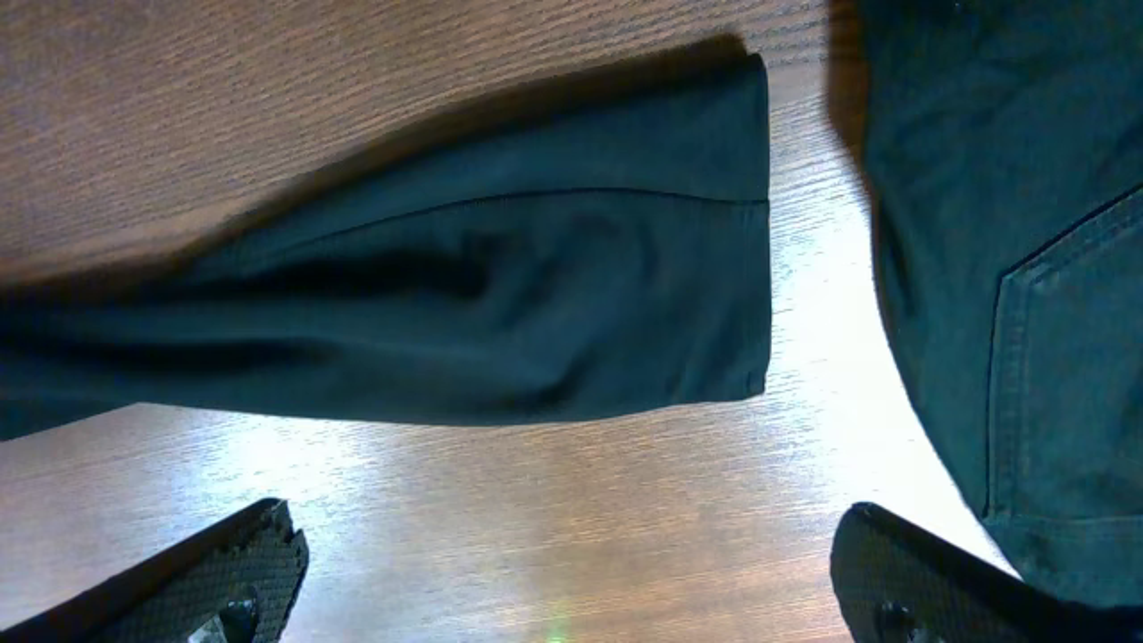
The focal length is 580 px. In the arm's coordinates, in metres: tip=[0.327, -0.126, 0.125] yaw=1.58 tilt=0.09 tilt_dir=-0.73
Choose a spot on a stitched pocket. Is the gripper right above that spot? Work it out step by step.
Stitched pocket: pixel (1072, 393)
Going straight down, the gripper lands at: (590, 247)
Offset right in the picture: about 0.178 m
Offset up in the picture: about -0.047 m
Picture right, in the arm's axes = (cos(yaw), sin(yaw)) = (cos(1.58), sin(1.58)) = (-0.009, 1.000)
Picture up, in the arm's axes = (-sin(yaw), cos(yaw)) = (-1.000, -0.009)
Move = offset right * picture right + offset up * picture up = 0.178 * (-0.009, 1.000) + (-0.047) * (-1.000, -0.009) = (0.045, 0.178) m
Target = tip + move = (0.327, -0.126) + (0.045, 0.178) = (0.372, 0.052) m
Distance to move = sqrt(0.045^2 + 0.178^2) = 0.184 m
Lined up (within 0.02 m)? 0.184 >= 0.02, so no
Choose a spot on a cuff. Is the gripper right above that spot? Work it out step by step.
Cuff: pixel (590, 306)
Going straight down, the gripper lands at: (590, 247)
Offset right in the picture: about 0.001 m
Offset up in the picture: about -0.023 m
Picture right, in the arm's axes = (cos(yaw), sin(yaw)) = (cos(1.58), sin(1.58)) = (-0.009, 1.000)
Picture up, in the arm's axes = (-sin(yaw), cos(yaw)) = (-1.000, -0.009)
Move = offset right * picture right + offset up * picture up = 0.001 * (-0.009, 1.000) + (-0.023) * (-1.000, -0.009) = (0.023, 0.001) m
Target = tip + move = (0.327, -0.126) + (0.023, 0.001) = (0.350, -0.125) m
Distance to move = sqrt(0.023^2 + 0.001^2) = 0.023 m
Lined up (within 0.02 m)? 0.023 >= 0.02, so no
